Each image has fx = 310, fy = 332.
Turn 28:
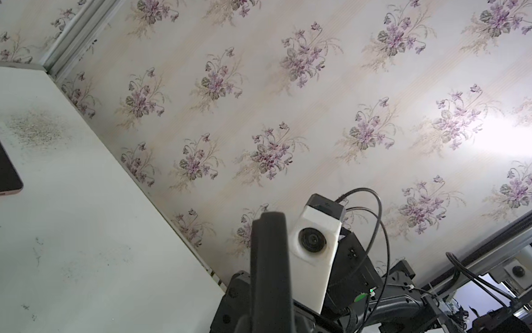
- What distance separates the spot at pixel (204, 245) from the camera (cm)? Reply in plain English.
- The distance between the camera and the spot at pixel (204, 245) comes out to 88.0 cm.
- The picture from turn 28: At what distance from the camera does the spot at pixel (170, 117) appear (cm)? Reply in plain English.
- Measured from the camera, the spot at pixel (170, 117) is 82.5 cm away.
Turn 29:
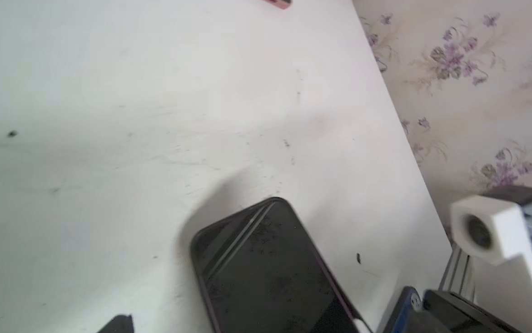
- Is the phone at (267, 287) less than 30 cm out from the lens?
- yes
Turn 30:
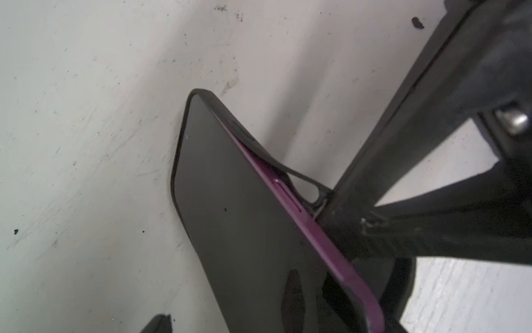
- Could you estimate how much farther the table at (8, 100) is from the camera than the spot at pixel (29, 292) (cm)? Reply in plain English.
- Along the viewing axis, the table at (8, 100) lies beyond the spot at pixel (29, 292) by 3.8 cm.
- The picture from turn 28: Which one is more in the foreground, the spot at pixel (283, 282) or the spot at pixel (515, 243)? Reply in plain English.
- From the camera's viewpoint, the closer of the spot at pixel (283, 282) and the spot at pixel (515, 243) is the spot at pixel (283, 282).
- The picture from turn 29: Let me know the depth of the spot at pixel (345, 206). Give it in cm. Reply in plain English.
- Relative to the camera, the spot at pixel (345, 206) sits at a depth of 35.5 cm.
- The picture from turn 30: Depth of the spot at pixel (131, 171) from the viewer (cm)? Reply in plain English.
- The distance from the camera to the spot at pixel (131, 171) is 22.4 cm.
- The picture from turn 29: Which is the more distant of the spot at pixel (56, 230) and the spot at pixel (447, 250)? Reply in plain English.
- From the camera's viewpoint, the farther of the spot at pixel (56, 230) and the spot at pixel (447, 250) is the spot at pixel (447, 250).
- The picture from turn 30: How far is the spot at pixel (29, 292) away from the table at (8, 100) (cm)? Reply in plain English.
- The distance of the spot at pixel (29, 292) from the table at (8, 100) is about 14.5 cm.
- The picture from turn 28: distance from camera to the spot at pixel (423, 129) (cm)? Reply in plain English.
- In camera coordinates, the spot at pixel (423, 129) has a depth of 72.6 cm.
